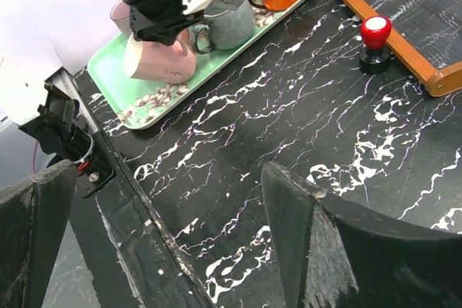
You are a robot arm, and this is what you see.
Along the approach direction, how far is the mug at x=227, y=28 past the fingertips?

Around 39.7 centimeters.

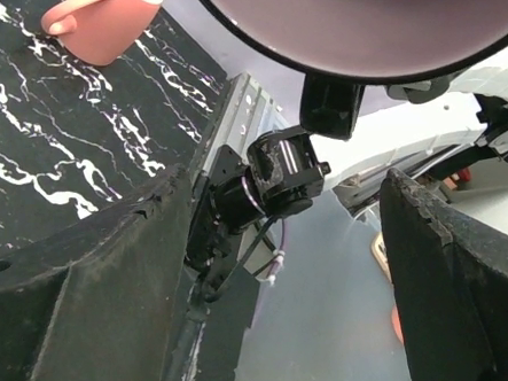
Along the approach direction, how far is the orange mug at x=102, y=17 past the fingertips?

Around 32.7 centimeters.

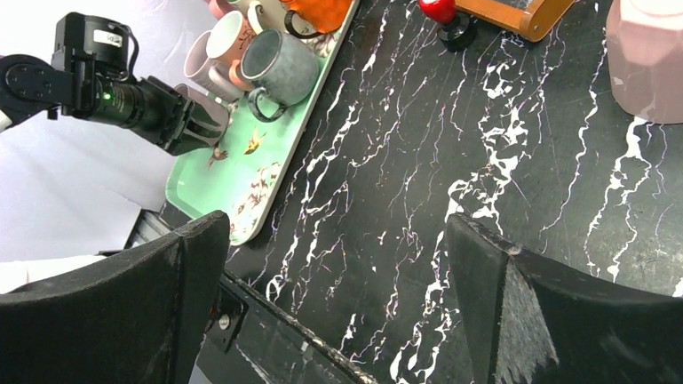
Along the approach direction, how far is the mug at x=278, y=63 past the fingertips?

Around 35.3 centimeters.

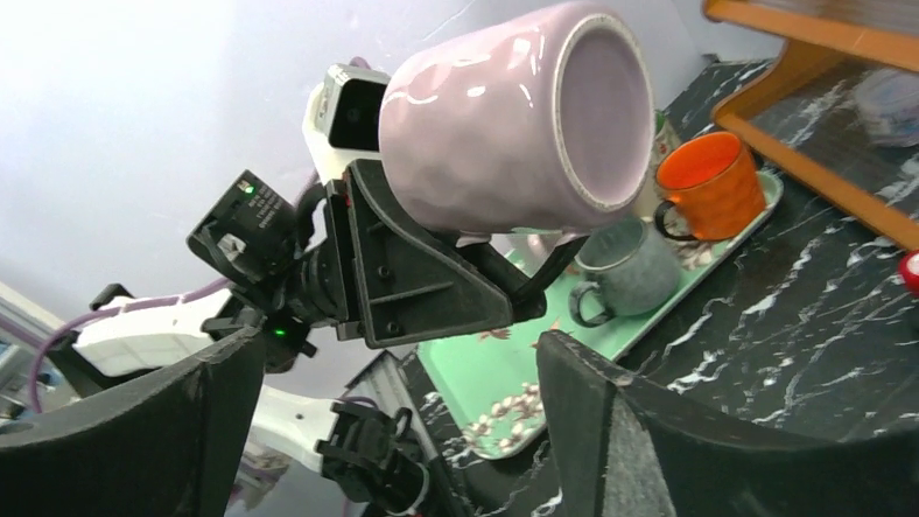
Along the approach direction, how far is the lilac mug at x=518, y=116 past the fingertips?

Around 6.6 centimeters.

